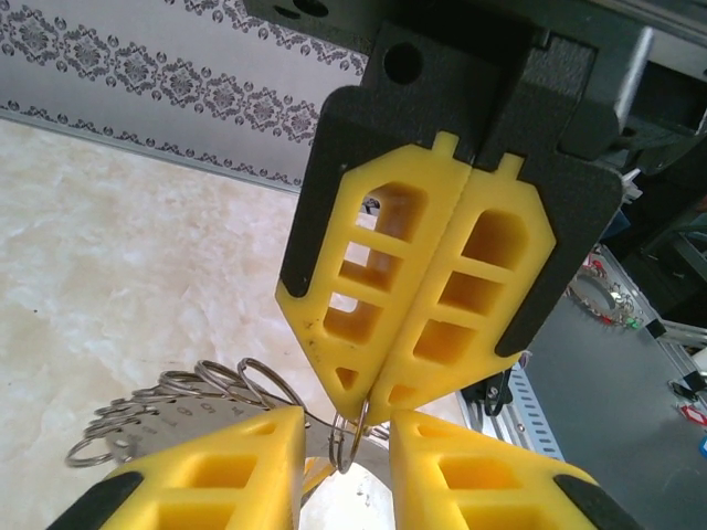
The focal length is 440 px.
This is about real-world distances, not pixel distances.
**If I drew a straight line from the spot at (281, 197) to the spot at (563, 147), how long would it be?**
Somewhere around 60.0 cm.

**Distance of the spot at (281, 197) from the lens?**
I'd say 64.8 cm.

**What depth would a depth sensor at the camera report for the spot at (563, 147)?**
Roughly 6.9 cm.

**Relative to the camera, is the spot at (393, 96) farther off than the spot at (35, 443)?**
no

